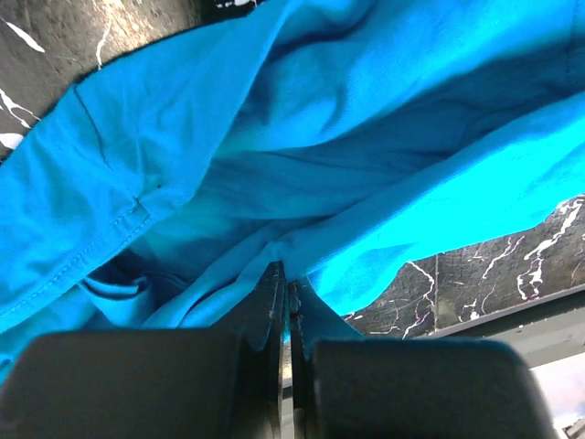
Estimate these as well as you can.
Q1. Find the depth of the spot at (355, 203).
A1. Approx. 14.7 cm.

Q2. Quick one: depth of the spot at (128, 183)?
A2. Approx. 12.0 cm.

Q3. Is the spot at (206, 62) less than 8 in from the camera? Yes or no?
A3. Yes.

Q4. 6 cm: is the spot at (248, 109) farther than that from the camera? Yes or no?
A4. Yes.

